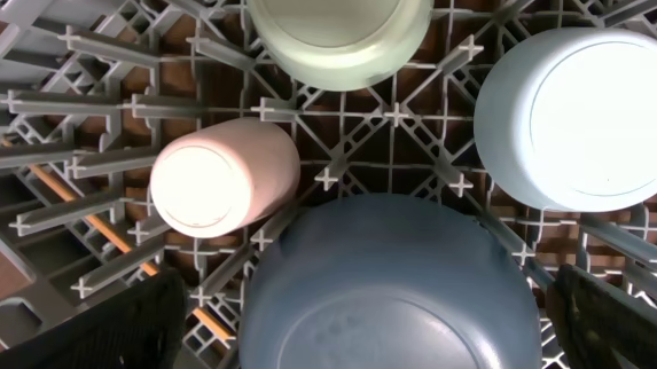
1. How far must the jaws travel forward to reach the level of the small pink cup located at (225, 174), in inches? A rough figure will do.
4in.
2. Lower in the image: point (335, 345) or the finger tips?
Point (335, 345).
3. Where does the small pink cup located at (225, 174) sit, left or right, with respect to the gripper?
Left.
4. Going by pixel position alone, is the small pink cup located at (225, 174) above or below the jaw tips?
Above.
